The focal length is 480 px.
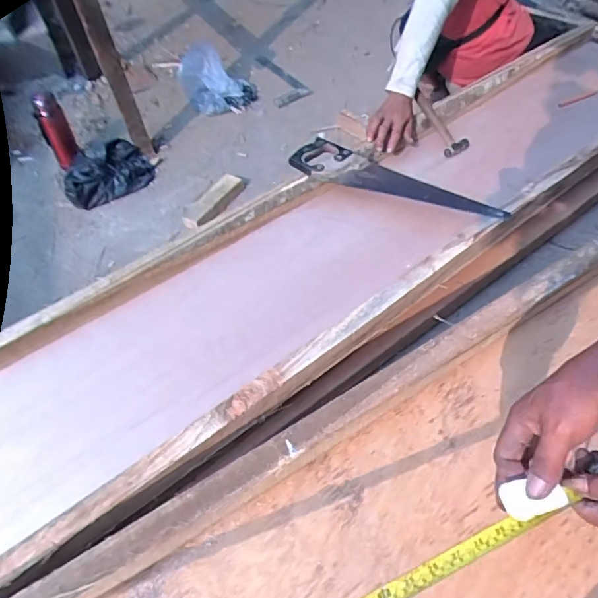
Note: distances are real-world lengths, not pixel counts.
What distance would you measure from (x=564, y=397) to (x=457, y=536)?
0.872 ft

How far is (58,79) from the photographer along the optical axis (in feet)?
5.95

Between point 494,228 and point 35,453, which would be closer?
point 35,453

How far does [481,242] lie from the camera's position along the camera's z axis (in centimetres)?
102.1

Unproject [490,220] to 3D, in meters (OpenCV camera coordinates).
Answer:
(0.404, -0.167, 1.020)

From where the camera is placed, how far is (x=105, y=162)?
1451mm

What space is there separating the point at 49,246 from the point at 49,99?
1.541 feet

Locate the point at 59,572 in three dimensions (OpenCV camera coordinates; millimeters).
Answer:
(-256, 293, 516)

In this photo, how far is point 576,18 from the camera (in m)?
1.79

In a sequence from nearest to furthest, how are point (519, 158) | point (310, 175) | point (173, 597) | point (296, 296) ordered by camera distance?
point (173, 597) → point (296, 296) → point (310, 175) → point (519, 158)

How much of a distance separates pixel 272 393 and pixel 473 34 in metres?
1.18

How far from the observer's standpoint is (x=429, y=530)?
1.910 feet

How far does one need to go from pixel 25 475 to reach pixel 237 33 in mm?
1917

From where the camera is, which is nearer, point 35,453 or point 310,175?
point 35,453

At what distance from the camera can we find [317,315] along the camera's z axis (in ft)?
3.13

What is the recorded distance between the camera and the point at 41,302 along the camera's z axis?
3.886ft

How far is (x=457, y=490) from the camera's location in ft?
2.01

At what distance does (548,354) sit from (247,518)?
1.630ft

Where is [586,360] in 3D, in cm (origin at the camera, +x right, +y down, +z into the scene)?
(24.8, 5.3, 41.6)

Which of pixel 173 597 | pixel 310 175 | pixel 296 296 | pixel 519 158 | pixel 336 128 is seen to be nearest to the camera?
pixel 173 597

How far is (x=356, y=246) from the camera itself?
3.416 ft

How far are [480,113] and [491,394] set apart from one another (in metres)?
0.91

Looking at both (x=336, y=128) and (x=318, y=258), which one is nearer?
(x=318, y=258)
